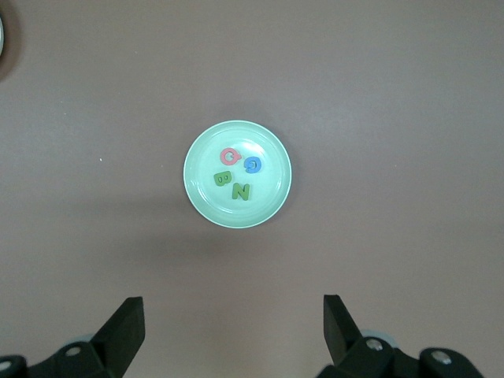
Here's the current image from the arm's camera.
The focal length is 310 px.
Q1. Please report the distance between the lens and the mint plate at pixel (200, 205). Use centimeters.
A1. The depth is 57.1cm.

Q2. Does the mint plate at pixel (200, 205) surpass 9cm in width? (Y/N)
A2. Y.

